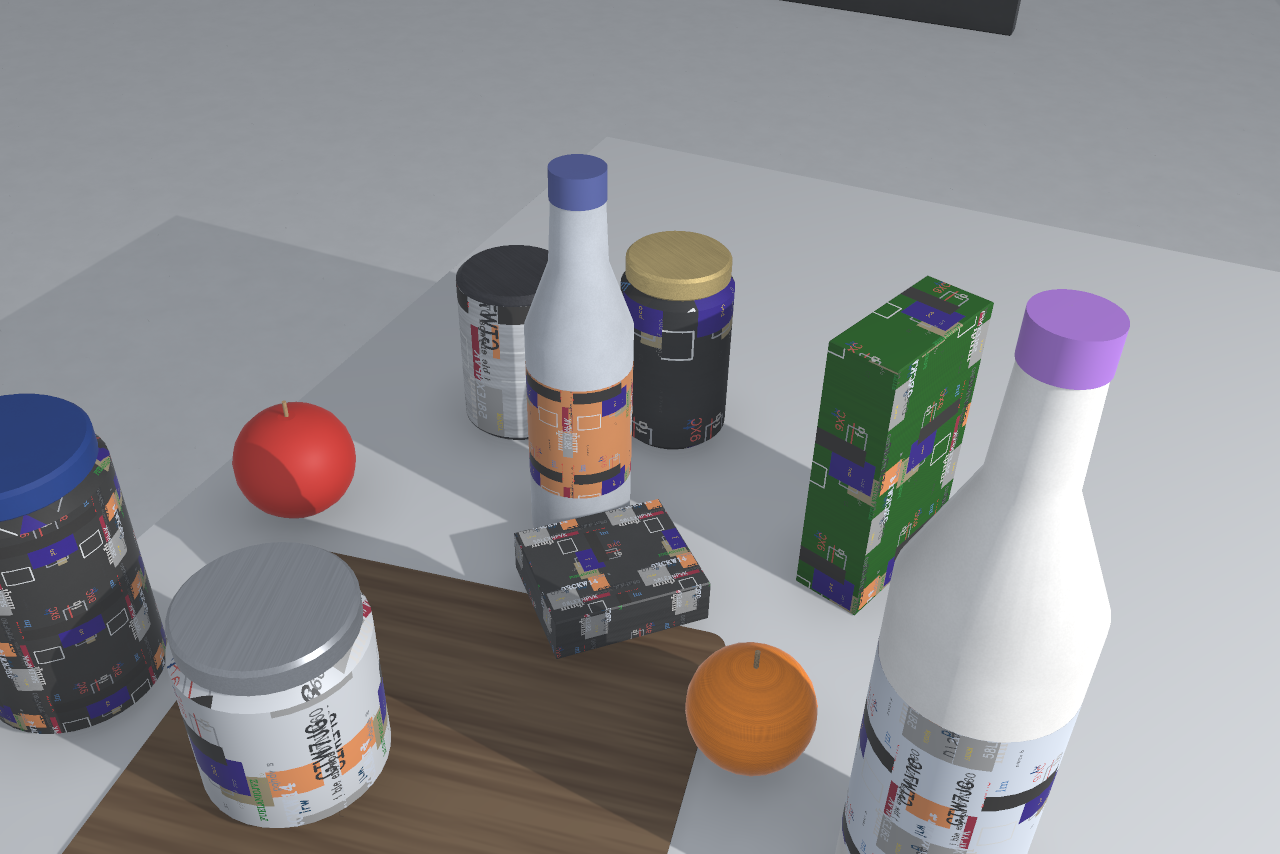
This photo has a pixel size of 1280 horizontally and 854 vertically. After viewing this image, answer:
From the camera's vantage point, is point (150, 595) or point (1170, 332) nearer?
point (150, 595)

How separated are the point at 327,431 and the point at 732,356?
31.4cm

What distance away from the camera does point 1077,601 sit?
0.395 metres

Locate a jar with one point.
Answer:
(279, 683)

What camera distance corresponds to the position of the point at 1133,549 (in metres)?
0.723

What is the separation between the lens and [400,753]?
23.19 inches

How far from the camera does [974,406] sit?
839 mm

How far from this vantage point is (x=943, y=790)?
44.0 cm

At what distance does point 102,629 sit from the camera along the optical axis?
0.570 meters

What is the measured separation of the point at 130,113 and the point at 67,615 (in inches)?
103.22

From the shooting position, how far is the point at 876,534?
0.644 metres

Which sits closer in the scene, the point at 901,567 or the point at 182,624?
the point at 901,567

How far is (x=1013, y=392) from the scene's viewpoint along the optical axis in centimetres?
37.2

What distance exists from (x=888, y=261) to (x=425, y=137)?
6.500 ft

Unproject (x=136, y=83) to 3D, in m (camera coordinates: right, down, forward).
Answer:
(-1.260, -0.860, 3.002)

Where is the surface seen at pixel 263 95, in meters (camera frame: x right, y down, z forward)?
(-0.929, -0.818, 2.958)

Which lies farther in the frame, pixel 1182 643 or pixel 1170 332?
pixel 1170 332

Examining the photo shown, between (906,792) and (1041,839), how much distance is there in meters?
0.150
